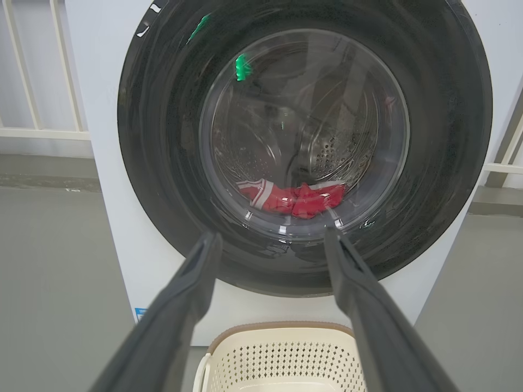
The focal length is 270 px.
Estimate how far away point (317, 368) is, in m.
0.517
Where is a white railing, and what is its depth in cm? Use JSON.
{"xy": [44, 134], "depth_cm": 98.8}
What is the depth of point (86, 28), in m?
0.294
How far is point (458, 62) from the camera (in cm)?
29.7
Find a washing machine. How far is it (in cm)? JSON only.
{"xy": [294, 117], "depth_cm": 41.2}
